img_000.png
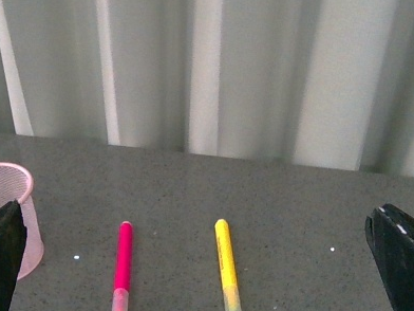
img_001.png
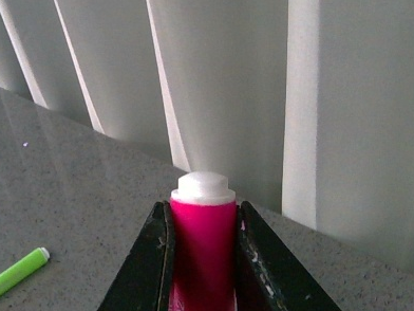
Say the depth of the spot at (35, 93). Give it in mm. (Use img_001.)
Around 635 mm.
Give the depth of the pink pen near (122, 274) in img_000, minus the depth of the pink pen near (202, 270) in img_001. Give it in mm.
353 mm.
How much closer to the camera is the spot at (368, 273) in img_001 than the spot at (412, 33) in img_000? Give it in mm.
218 mm.
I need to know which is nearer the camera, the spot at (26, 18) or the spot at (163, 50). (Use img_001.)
The spot at (163, 50).
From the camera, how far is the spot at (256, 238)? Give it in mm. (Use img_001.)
Around 85 mm.
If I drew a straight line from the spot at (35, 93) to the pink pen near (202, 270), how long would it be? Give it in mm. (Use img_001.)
Around 620 mm.
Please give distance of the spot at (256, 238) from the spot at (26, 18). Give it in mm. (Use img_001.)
Around 551 mm.
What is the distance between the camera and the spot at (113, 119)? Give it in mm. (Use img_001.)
Around 537 mm.
